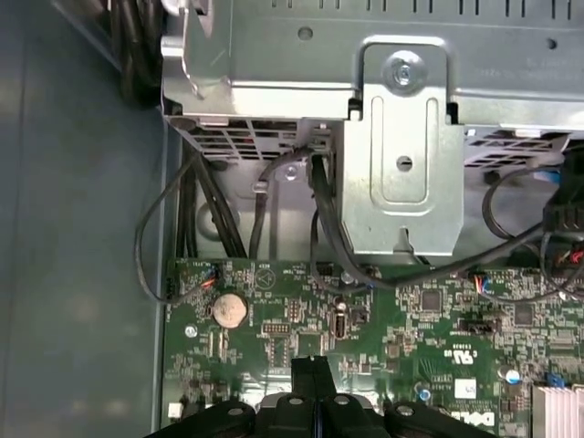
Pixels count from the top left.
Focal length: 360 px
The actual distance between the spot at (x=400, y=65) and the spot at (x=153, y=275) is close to 16.5 cm.
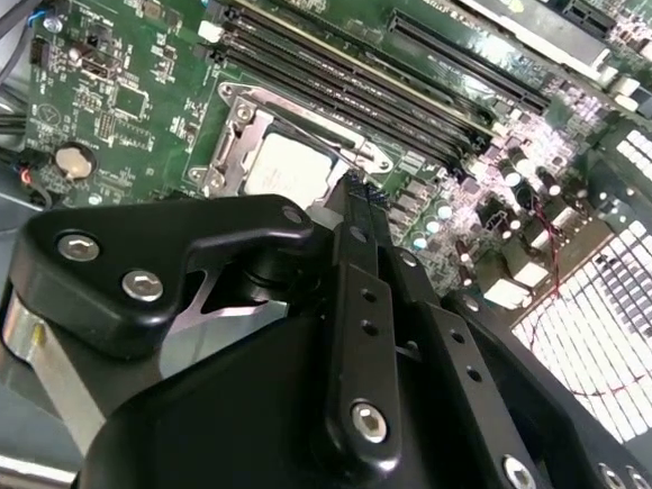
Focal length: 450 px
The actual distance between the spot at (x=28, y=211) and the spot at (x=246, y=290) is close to 22.8 cm.
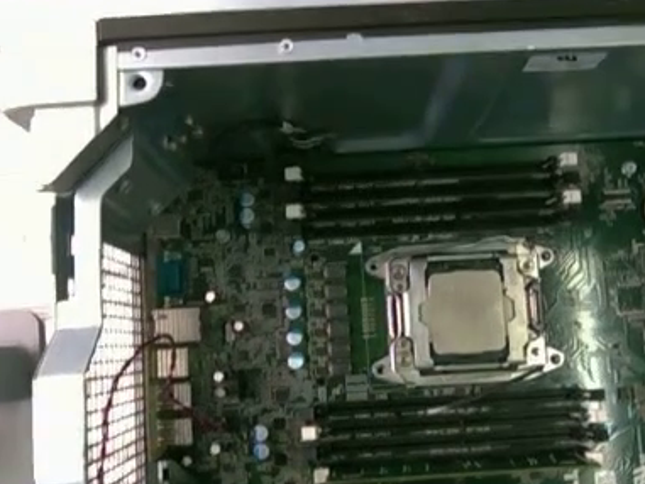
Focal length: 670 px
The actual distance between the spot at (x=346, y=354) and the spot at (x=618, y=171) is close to 18.3 cm.
